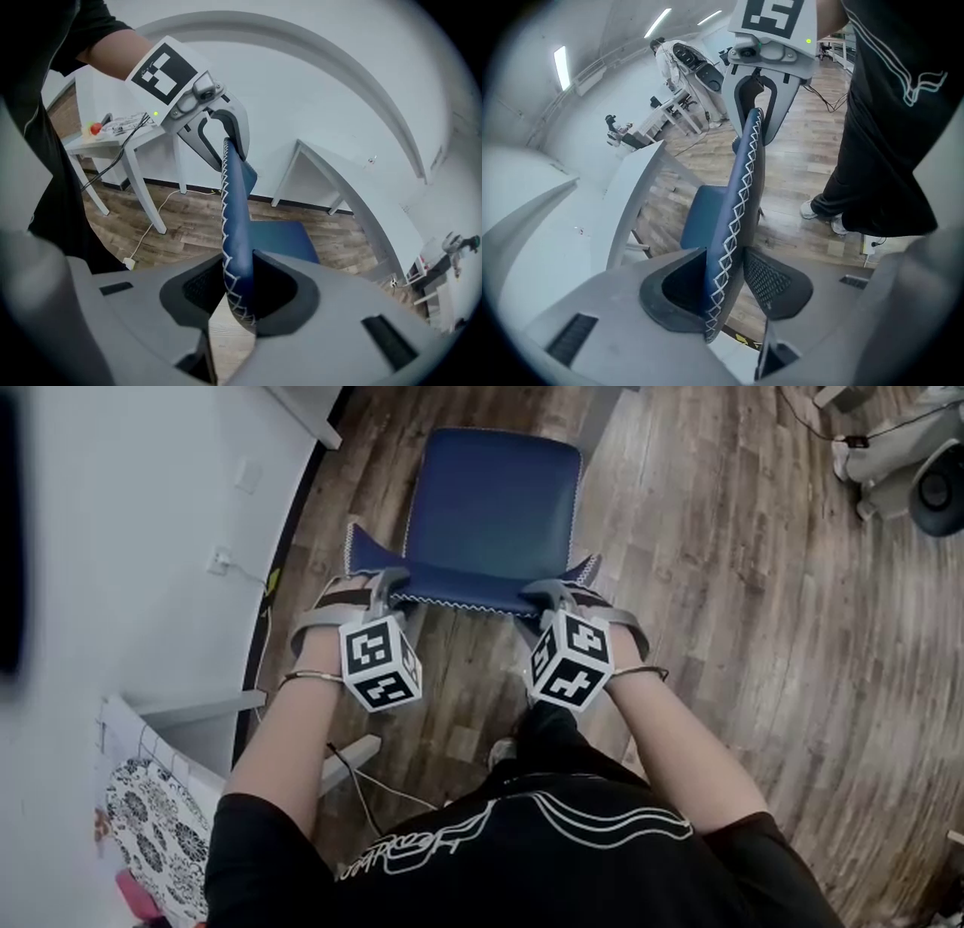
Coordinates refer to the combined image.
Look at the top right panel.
Q1. Distance of pixel (781, 183) from the lens?
(a) 0.89 m (b) 1.75 m
A1. (a)

Q2. What's the spatial distance between pixel (680, 185) and pixel (667, 122)?
(a) 3.83 m (b) 6.56 m
A2. (a)

Q3. Next: pixel (779, 95) or pixel (680, 185), which is closer to the camera?
(a) pixel (680, 185) (b) pixel (779, 95)
A3. (b)

Q4. Please estimate how far pixel (733, 120) lies from pixel (658, 245).
(a) 1.61 m (b) 2.33 m
A4. (a)

Q5. Depth comparison between pixel (667, 122) and pixel (733, 120): which is farther?
(a) pixel (733, 120) (b) pixel (667, 122)
A5. (b)

Q6. Is distance camera to pixel (658, 245) smaller than 2 m?
(a) Yes (b) No
A6. (a)

Q7. What's the z-distance of pixel (727, 149) from the camera?
(a) 3.42 m (b) 1.39 m (c) 2.18 m (d) 0.88 m
A7. (b)

